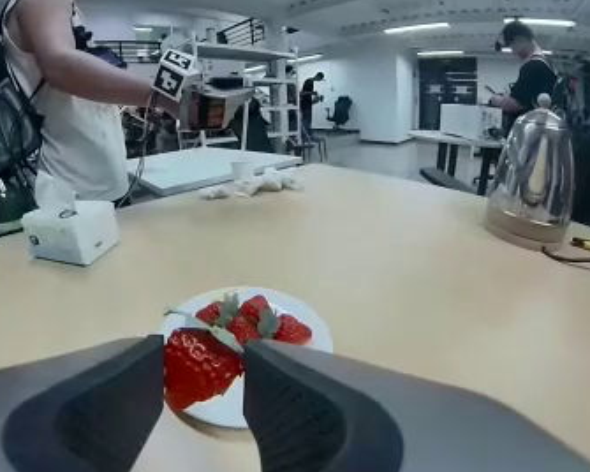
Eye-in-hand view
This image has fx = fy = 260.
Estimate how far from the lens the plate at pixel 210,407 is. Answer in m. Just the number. 0.163
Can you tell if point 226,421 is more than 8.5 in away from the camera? no
